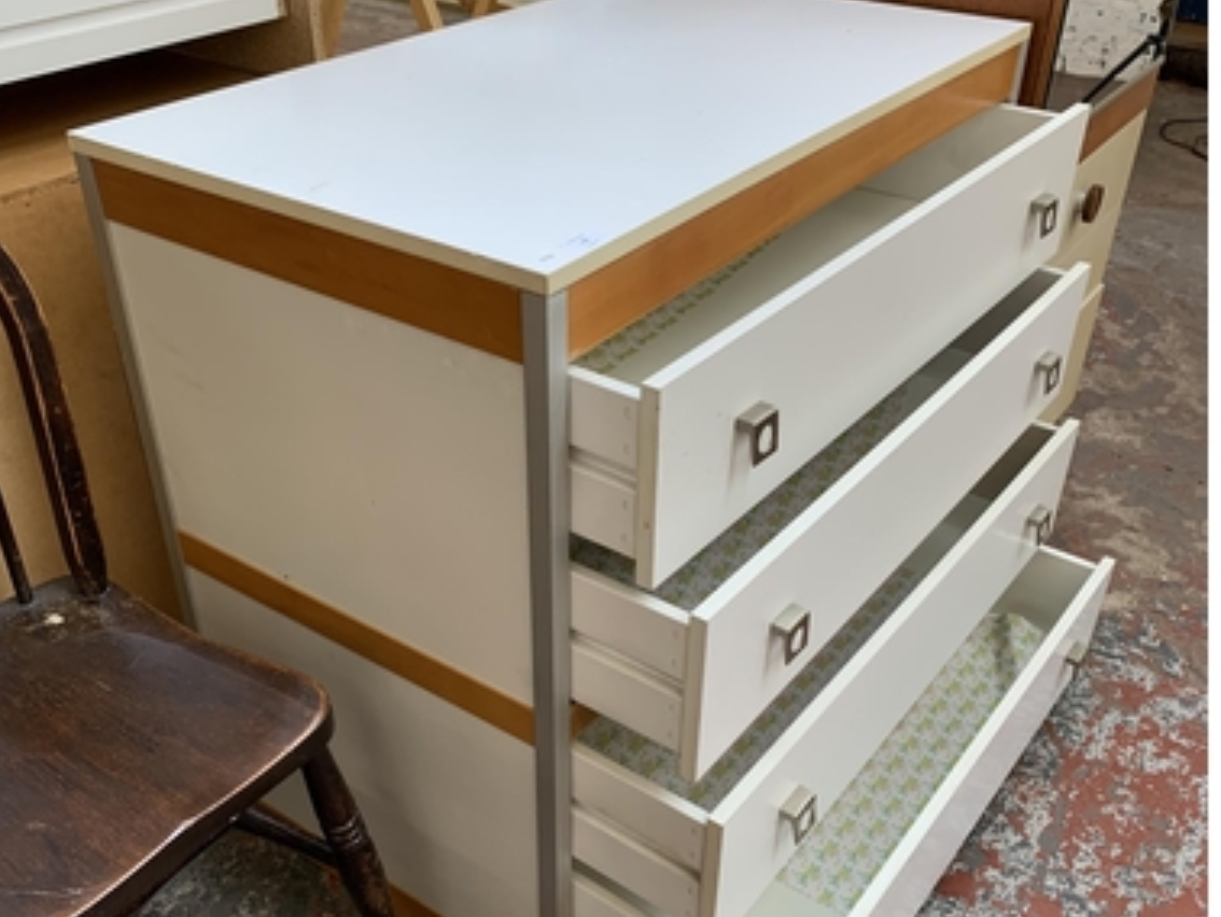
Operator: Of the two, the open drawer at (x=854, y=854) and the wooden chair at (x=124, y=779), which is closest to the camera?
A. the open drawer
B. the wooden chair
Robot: B. the wooden chair
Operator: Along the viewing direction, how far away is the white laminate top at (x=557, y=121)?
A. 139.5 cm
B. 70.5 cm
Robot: A. 139.5 cm
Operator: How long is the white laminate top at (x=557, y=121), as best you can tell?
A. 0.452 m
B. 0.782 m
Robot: B. 0.782 m
